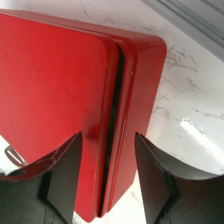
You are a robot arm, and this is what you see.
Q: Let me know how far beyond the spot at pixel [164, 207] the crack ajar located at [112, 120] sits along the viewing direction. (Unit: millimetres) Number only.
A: 65
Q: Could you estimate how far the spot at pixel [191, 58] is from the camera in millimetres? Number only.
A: 155
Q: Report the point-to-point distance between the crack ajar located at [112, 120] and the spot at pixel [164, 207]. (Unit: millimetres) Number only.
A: 74
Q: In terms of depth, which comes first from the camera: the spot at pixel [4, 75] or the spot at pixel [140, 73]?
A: spot at pixel [140, 73]
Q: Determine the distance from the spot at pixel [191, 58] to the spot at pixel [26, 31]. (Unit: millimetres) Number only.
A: 143
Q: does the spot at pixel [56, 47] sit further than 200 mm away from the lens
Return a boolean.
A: false
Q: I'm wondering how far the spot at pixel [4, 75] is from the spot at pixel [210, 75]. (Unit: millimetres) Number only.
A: 223
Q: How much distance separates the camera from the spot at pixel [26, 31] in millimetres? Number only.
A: 154
